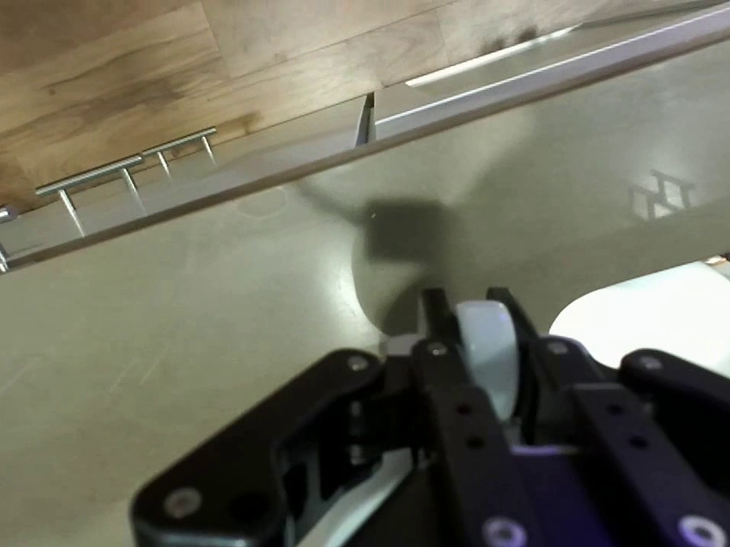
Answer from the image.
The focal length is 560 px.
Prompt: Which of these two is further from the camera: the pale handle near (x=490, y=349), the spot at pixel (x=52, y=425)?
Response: spot at pixel (x=52, y=425)

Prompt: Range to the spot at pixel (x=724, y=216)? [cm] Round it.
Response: 25

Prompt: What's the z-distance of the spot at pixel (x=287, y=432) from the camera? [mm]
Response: 100

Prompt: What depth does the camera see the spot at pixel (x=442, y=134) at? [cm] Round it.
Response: 24

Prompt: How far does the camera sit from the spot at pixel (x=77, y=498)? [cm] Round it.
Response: 31

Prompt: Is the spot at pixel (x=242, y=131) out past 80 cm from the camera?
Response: Yes

